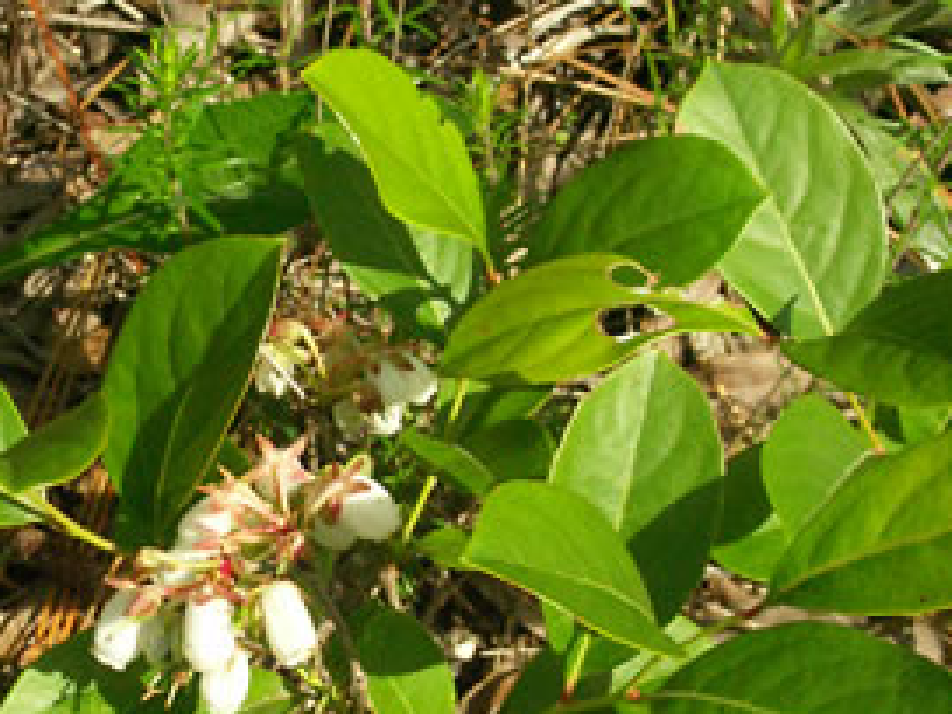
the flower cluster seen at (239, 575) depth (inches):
10.9
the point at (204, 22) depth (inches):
18.1
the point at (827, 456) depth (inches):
11.8
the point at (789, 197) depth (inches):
12.8
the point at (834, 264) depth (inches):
12.7
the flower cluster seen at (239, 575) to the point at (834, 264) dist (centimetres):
11.7
